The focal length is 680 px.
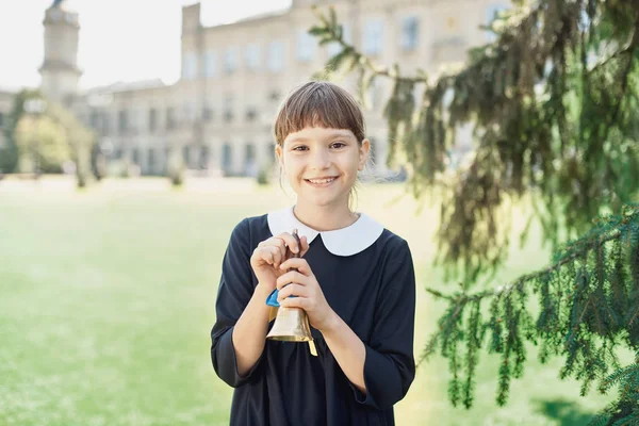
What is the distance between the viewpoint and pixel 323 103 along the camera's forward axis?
1420 millimetres

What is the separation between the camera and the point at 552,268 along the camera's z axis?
6.86 ft

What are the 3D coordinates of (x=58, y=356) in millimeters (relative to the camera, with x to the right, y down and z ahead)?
(-2120, 1162, 5496)

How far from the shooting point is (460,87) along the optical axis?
3787 millimetres

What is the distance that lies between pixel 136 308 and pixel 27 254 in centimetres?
456

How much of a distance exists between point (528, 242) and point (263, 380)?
11.2m

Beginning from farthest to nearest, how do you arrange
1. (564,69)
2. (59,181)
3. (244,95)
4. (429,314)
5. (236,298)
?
(244,95)
(59,181)
(429,314)
(564,69)
(236,298)

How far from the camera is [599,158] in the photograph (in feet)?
11.5

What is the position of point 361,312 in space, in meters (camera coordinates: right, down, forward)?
(0.09, 0.21, 1.44)

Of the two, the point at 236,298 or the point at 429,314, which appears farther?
the point at 429,314

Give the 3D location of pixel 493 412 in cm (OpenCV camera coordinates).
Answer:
(108, 124, 419)

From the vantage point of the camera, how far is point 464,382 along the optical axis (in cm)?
234

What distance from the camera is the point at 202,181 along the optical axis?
113 feet

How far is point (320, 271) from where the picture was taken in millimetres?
1441

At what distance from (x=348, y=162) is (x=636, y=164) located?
2.62 meters

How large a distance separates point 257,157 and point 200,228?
2891 centimetres

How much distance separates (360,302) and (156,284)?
749cm

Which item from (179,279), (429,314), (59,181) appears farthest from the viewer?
(59,181)

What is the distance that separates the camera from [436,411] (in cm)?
422

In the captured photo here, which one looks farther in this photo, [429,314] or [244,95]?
[244,95]

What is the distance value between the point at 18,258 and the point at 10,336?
4.84m

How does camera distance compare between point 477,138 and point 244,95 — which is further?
point 244,95

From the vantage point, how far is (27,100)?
46531 millimetres
